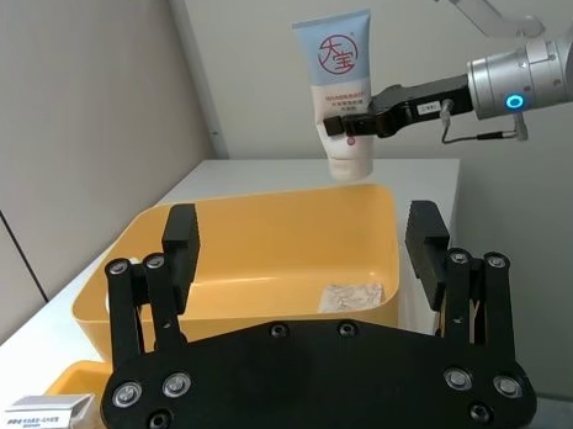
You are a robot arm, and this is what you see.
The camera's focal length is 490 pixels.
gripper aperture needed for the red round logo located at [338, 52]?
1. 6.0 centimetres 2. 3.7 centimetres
2
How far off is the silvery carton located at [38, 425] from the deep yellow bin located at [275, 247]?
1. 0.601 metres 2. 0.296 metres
2
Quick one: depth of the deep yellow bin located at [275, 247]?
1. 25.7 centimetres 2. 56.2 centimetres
2
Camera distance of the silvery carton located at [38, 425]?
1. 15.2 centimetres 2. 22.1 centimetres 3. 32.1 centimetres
3
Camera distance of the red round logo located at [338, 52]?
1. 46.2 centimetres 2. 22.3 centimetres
1
